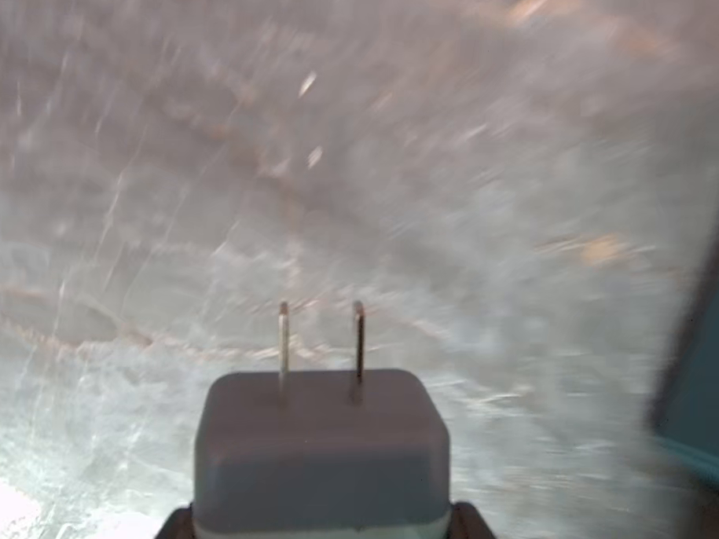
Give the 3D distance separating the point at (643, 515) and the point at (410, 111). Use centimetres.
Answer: 21
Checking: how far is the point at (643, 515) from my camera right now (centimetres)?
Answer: 27
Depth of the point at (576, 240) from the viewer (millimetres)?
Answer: 257
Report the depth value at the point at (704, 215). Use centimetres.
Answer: 28
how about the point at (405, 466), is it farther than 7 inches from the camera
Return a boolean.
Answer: false
